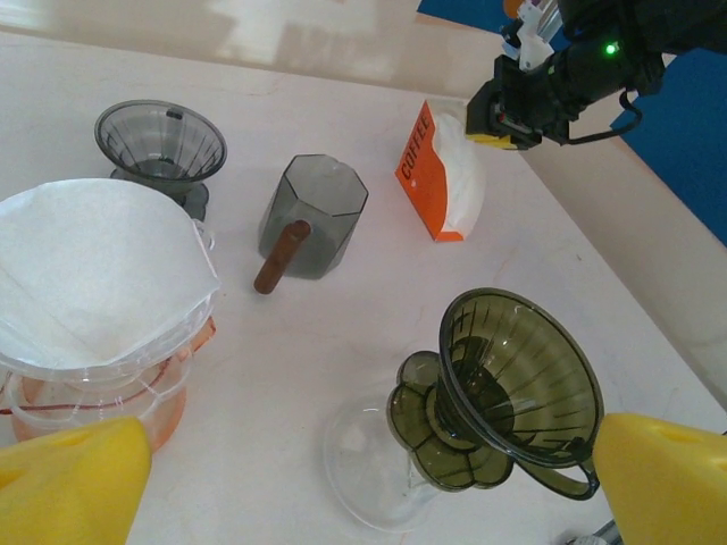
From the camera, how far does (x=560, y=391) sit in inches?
10.60

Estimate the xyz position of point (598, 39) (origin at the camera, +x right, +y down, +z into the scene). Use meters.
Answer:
(0.191, -0.190, 0.361)

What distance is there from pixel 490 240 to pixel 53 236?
1.769 feet

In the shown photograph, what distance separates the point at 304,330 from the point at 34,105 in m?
0.37

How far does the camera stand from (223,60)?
2.133 ft

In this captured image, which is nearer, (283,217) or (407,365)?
(407,365)

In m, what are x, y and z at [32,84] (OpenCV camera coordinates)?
(-0.353, -0.200, 0.471)

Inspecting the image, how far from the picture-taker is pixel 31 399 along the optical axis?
23.1cm

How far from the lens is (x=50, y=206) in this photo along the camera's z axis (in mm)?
206

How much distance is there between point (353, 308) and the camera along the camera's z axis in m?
0.47

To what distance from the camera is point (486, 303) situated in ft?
0.91

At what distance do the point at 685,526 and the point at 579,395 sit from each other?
20.9cm

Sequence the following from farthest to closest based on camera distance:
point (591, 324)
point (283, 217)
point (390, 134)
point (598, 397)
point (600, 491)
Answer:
point (390, 134)
point (591, 324)
point (600, 491)
point (283, 217)
point (598, 397)

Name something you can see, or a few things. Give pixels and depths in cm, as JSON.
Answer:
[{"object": "dark olive dripper", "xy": [520, 380], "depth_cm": 28.9}]

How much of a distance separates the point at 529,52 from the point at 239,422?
44.5 centimetres

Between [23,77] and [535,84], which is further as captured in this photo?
[23,77]

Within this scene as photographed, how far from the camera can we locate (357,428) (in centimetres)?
38.6

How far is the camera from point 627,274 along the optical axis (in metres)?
0.76
